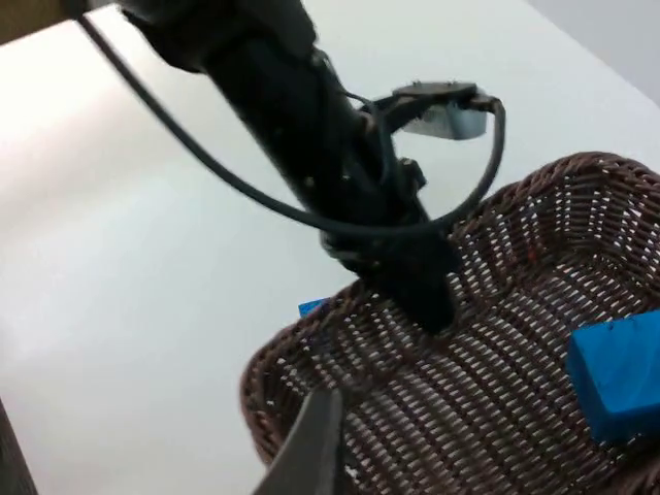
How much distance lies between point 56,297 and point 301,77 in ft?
1.167

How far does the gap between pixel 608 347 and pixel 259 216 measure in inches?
13.10

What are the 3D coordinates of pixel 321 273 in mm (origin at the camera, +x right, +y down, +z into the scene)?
(-7, 7, 563)

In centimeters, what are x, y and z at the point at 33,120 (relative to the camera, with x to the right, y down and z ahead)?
(-30.7, -15.2, 66.1)

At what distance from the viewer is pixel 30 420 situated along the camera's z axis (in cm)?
48.9

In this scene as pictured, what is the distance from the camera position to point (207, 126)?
65.8cm

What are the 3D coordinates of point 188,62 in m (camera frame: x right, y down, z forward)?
(-0.063, -0.092, 0.285)

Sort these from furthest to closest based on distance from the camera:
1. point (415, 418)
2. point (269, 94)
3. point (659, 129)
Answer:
point (659, 129), point (415, 418), point (269, 94)

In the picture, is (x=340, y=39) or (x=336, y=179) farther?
(x=340, y=39)

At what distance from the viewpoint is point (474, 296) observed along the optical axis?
47.4 centimetres

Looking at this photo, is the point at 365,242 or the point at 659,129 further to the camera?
the point at 659,129

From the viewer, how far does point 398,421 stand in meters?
0.433

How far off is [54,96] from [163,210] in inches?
8.06

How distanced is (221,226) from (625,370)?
36.4 cm

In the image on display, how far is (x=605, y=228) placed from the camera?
0.477m

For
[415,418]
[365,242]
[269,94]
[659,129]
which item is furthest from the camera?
[659,129]

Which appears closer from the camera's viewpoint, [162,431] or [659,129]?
[162,431]

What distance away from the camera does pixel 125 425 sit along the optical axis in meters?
0.488

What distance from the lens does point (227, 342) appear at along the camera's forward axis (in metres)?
0.525

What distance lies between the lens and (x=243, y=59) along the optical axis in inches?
11.13

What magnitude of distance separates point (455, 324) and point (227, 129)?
1.084ft

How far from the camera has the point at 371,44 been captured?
28.65 inches

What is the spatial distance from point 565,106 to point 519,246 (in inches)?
10.87
